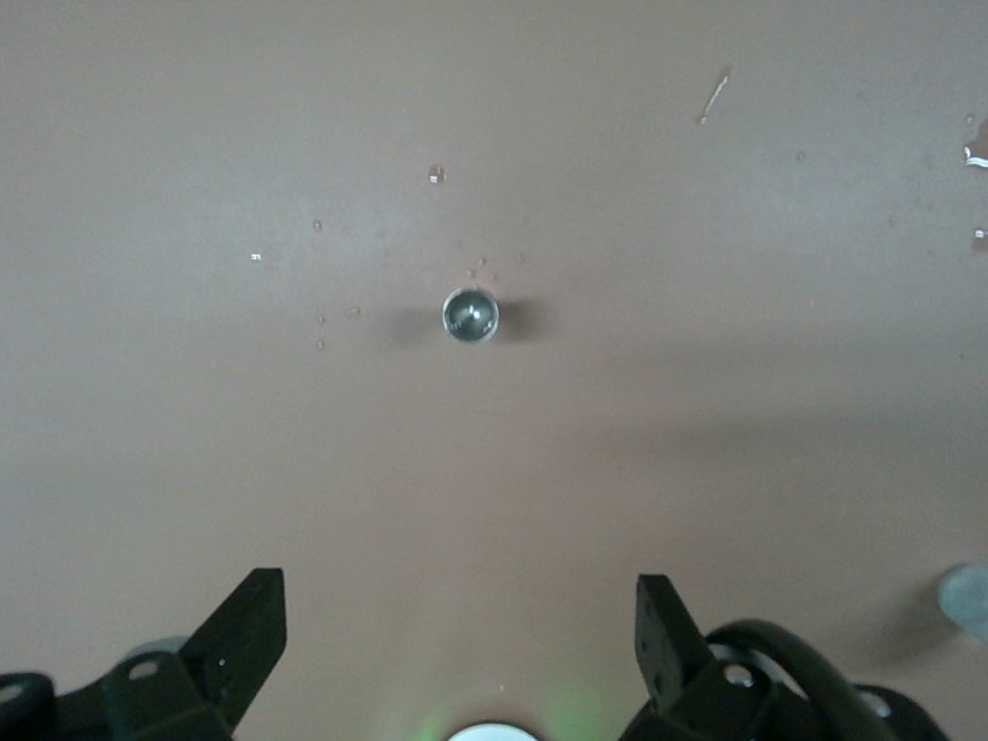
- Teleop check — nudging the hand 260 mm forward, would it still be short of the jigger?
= yep
